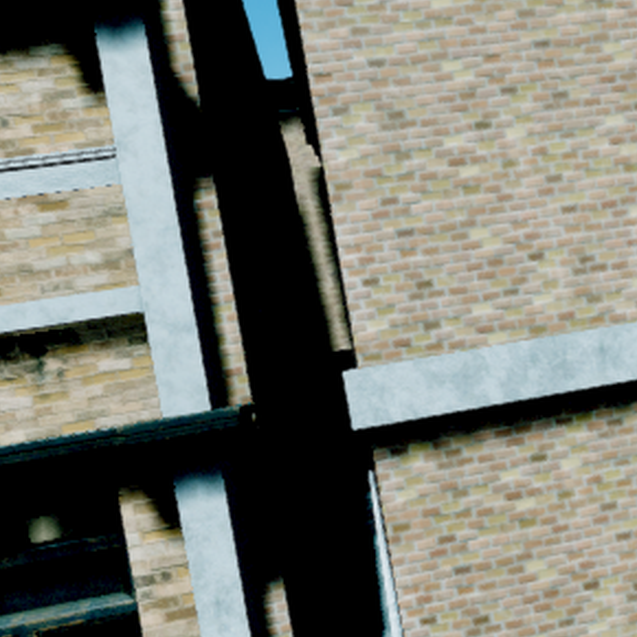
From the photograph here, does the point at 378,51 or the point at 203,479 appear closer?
the point at 203,479

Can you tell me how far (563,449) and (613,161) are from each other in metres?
2.04

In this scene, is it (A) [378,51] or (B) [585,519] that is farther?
(A) [378,51]

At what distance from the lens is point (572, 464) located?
15.0ft

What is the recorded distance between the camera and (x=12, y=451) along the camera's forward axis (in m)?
4.53

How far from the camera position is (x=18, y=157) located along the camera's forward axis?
15.9 feet

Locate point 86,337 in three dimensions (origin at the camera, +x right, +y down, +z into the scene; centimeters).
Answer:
(-140, 14, 477)

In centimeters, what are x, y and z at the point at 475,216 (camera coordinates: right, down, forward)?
(109, -69, 474)

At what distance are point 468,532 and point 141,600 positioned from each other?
7.02 feet

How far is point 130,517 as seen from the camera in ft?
15.3

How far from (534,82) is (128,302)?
121 inches

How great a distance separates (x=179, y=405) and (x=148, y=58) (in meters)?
2.15

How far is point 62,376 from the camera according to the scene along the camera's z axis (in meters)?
4.76

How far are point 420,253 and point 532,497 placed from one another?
183 cm

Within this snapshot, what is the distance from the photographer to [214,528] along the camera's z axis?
4474 mm

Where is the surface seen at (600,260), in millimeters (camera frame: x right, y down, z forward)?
(1977, -405, 4667)

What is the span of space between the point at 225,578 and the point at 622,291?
3.25m

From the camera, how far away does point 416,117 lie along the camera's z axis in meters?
4.82

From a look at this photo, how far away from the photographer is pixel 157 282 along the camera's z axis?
462 cm

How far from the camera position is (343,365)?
84.1 feet
